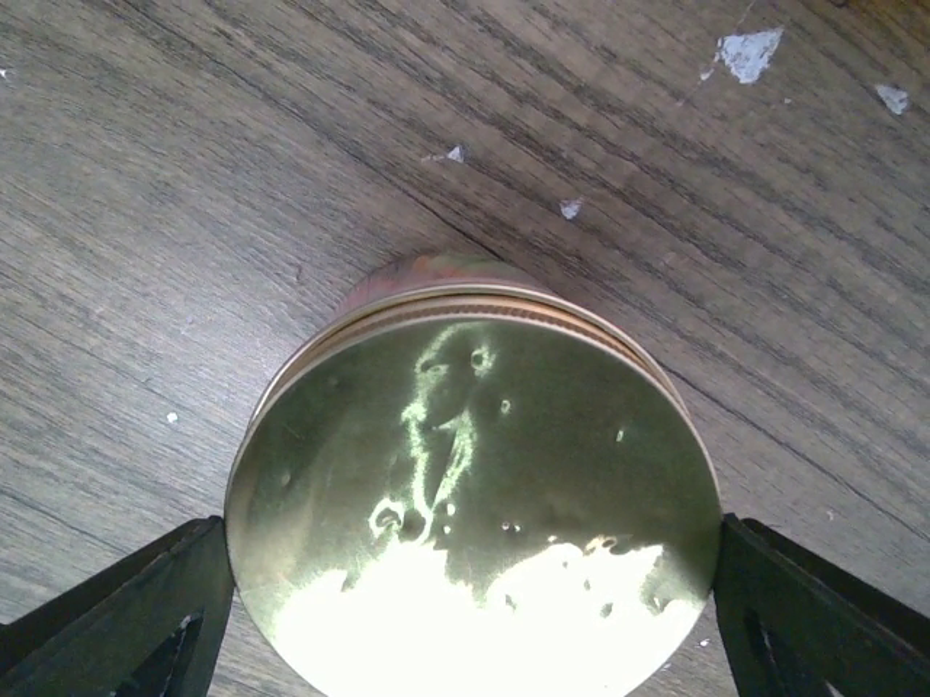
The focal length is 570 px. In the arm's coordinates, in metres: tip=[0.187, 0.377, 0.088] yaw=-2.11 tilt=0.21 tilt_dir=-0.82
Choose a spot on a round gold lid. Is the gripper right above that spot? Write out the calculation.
Round gold lid: pixel (472, 507)
Going straight down, the gripper lands at: (471, 553)
Offset right in the picture ≈ -0.001 m
Offset up in the picture ≈ 0.011 m
Picture right, in the arm's axes = (cos(yaw), sin(yaw)) = (cos(-2.11), sin(-2.11)) = (-0.513, -0.858)
Picture up, in the arm's axes = (-sin(yaw), cos(yaw)) = (0.858, -0.513)
Move = offset right × picture right + offset up × picture up = -0.001 × (-0.513, -0.858) + 0.011 × (0.858, -0.513) = (0.010, -0.005) m
Goal = tip + move = (0.187, 0.377) + (0.010, -0.005) = (0.197, 0.372) m
Length of the move = √(0.010² + (-0.005)²) = 0.011 m
Lined up (within 0.02 m)? 0.011 < 0.02, so yes
